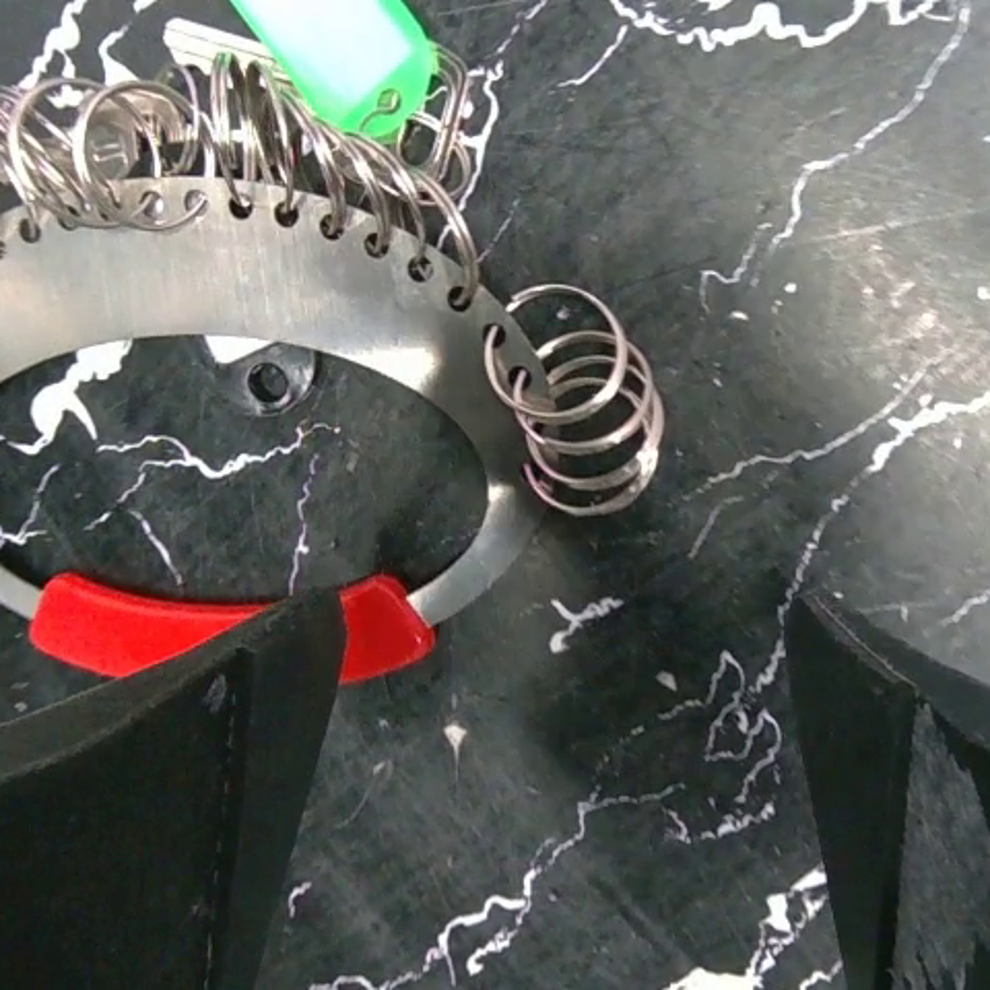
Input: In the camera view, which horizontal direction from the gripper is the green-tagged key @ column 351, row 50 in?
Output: Left
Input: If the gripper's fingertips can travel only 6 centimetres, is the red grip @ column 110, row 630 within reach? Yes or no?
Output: No
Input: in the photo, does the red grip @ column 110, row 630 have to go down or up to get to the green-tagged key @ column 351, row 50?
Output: Up
